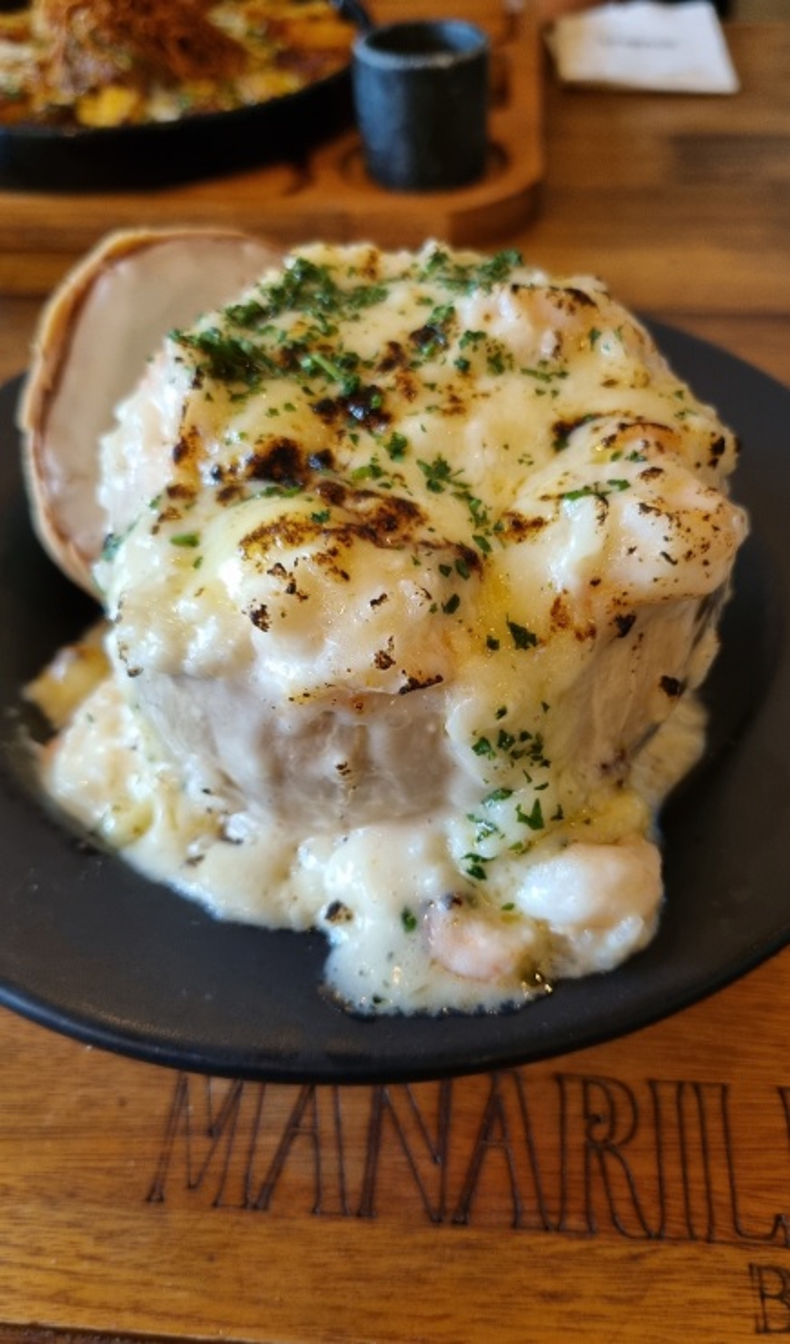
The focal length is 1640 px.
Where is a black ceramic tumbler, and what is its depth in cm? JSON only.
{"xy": [422, 104], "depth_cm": 63.2}
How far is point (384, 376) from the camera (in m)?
0.418
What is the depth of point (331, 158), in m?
0.686
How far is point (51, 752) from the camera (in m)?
0.438
